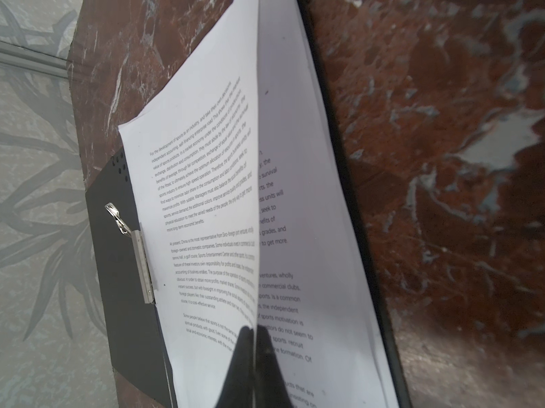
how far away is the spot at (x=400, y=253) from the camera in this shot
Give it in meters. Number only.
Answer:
0.107
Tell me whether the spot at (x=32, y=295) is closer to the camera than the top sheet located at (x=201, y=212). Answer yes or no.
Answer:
No.
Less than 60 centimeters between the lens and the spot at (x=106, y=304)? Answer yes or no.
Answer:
Yes.
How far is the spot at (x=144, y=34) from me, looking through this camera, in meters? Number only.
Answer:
0.229
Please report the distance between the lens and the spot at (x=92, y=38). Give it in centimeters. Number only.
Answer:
32.7
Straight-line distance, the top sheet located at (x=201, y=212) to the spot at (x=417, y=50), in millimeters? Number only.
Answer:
153
